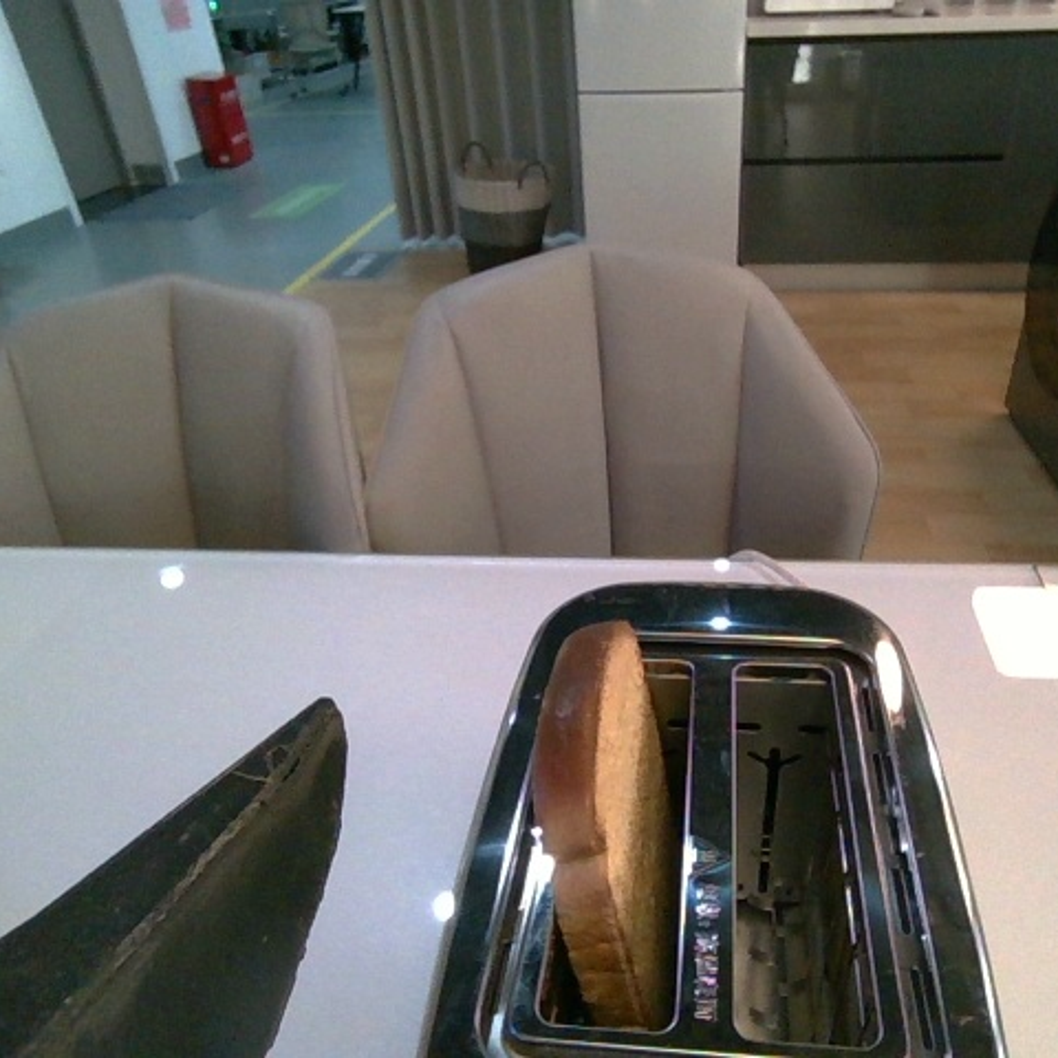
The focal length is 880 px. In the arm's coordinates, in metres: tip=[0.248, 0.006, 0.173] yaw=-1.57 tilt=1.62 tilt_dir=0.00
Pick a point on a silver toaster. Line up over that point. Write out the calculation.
Silver toaster: at (909, 884)
Spot straight below the gripper: below the picture
Gap right in the picture: about 0.070 m
Gap up in the picture: about 0.106 m
Picture right, in the arm's axes = (cos(yaw), sin(yaw)) = (cos(-1.57), sin(-1.57)) = (0.001, -1.000)
Picture up, in the arm's axes = (-sin(yaw), cos(yaw)) = (1.000, 0.001)
Move = gap right * picture right + gap up * picture up = 0.070 * (0.001, -1.000) + 0.106 * (1.000, 0.001) = (0.106, -0.070) m
Goal = tip + move = (0.248, 0.006) + (0.106, -0.070) = (0.354, -0.064) m
Distance to move = sqrt(0.106^2 + (-0.070)^2) = 0.127 m
Already lined up (within 0.02 m)? 0.127 >= 0.02, so no
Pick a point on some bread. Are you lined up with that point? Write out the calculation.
Bread: at (600, 818)
Spot straight below the gripper: below the picture
Gap right in the picture: about -0.020 m
Gap up in the picture: about 0.103 m
Picture right, in the arm's axes = (cos(yaw), sin(yaw)) = (cos(-1.57), sin(-1.57)) = (0.001, -1.000)
Picture up, in the arm's axes = (-sin(yaw), cos(yaw)) = (1.000, 0.001)
Move = gap right * picture right + gap up * picture up = -0.020 * (0.001, -1.000) + 0.103 * (1.000, 0.001) = (0.103, 0.020) m
Goal = tip + move = (0.248, 0.006) + (0.103, 0.020) = (0.351, 0.026) m
Distance to move = sqrt(0.103^2 + 0.020^2) = 0.105 m
Lined up (within 0.02 m)? 0.105 >= 0.02, so no
